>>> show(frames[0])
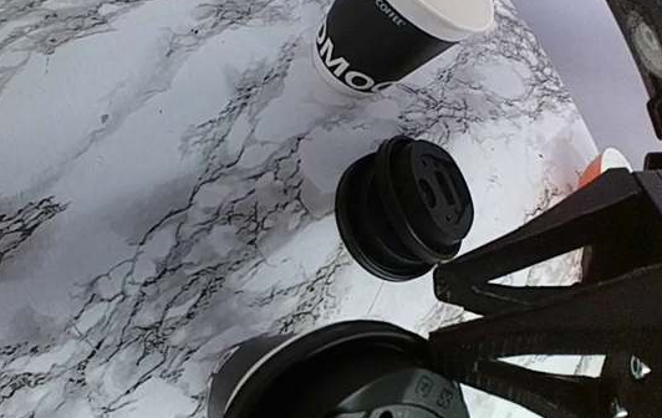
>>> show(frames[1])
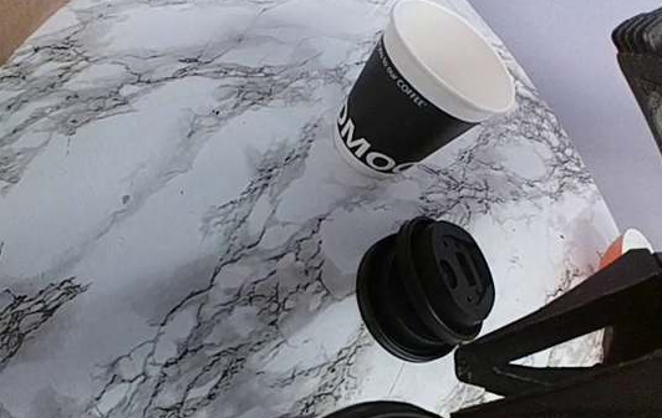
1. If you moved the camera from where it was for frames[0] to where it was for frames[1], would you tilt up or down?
up
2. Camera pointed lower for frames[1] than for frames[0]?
no
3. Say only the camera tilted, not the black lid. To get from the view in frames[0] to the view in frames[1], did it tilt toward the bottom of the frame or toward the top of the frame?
toward the top of the frame
